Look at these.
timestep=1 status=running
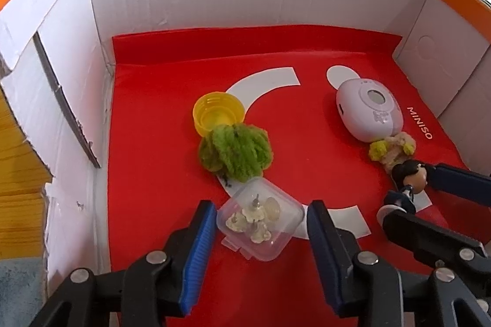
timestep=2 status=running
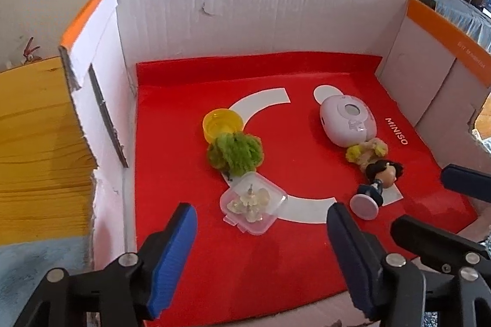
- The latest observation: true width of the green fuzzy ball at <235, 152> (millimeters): 36
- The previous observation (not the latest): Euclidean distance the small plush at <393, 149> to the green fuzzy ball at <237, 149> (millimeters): 101
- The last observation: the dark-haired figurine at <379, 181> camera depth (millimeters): 174
